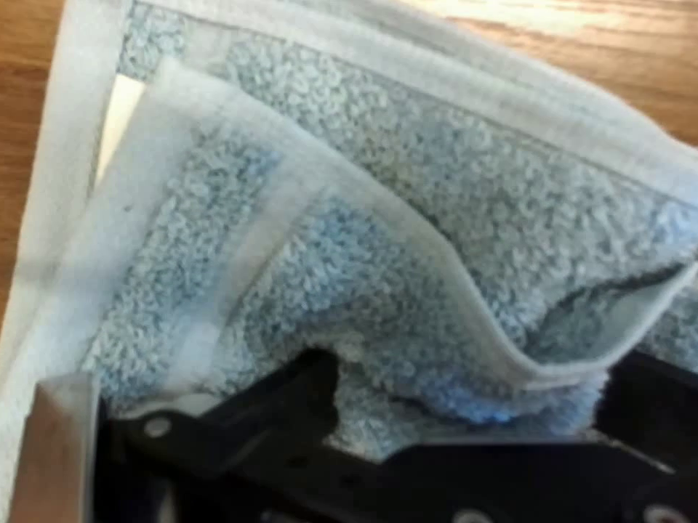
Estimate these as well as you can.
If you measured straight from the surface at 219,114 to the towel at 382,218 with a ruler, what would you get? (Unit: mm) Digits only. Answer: 42
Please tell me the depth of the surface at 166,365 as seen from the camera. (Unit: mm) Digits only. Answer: 128
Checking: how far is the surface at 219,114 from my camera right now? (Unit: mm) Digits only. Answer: 116
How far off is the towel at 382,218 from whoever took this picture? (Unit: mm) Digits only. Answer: 120
